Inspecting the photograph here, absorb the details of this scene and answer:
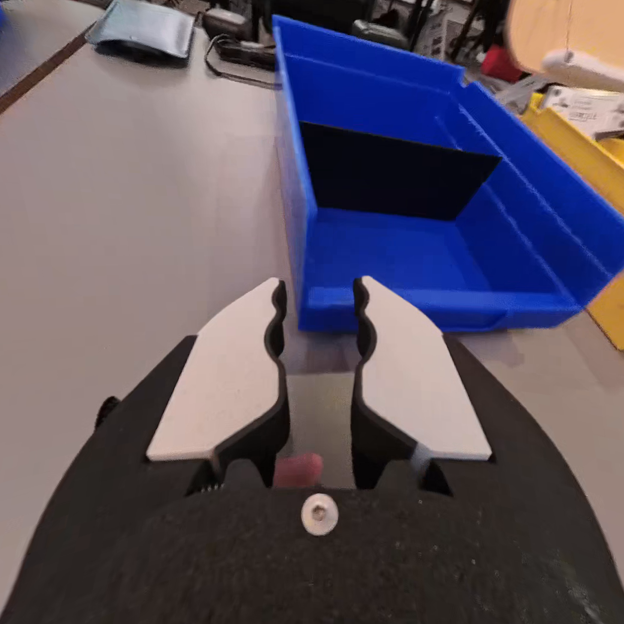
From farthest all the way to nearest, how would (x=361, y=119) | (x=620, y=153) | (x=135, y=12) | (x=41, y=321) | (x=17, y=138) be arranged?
1. (x=135, y=12)
2. (x=620, y=153)
3. (x=361, y=119)
4. (x=17, y=138)
5. (x=41, y=321)

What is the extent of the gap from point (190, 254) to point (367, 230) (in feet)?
0.515

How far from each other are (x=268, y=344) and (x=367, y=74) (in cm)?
35.1

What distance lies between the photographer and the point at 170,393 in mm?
76

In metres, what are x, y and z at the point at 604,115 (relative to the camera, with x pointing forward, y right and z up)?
(0.310, 0.320, 0.215)

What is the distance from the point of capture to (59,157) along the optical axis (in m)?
0.260

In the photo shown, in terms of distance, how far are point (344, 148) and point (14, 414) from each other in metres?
0.263

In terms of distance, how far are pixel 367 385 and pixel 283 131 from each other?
0.231 metres

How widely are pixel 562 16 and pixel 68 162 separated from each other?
0.545 m

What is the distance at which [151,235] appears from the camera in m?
0.233

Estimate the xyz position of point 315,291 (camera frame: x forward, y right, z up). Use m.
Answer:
(0.166, 0.002, 0.011)

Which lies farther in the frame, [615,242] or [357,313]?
[615,242]

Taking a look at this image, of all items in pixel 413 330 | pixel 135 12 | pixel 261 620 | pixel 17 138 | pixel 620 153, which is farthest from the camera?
pixel 135 12

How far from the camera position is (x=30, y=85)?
32.2 cm

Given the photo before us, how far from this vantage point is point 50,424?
0.155 metres

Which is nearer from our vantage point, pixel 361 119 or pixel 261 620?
pixel 261 620

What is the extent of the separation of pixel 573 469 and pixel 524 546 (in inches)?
8.31

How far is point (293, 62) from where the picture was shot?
0.297m

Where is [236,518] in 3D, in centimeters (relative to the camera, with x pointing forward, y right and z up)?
(5.0, -1.2, -3.3)

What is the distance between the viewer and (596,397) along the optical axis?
0.744 feet

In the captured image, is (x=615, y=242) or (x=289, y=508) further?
(x=615, y=242)

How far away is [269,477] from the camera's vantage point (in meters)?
0.158

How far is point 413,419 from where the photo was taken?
68 millimetres
